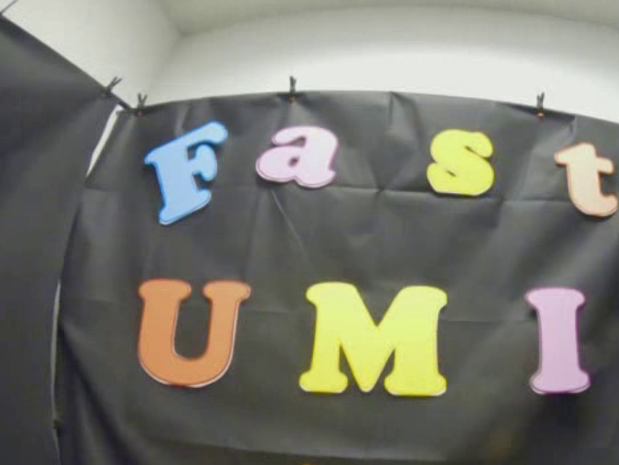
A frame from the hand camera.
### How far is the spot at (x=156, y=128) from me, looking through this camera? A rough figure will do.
1.6 m

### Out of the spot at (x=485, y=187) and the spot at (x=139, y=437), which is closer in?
the spot at (x=139, y=437)

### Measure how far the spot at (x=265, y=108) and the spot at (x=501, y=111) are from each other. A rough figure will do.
0.8 m

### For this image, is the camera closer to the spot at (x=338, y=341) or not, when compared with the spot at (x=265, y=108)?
yes

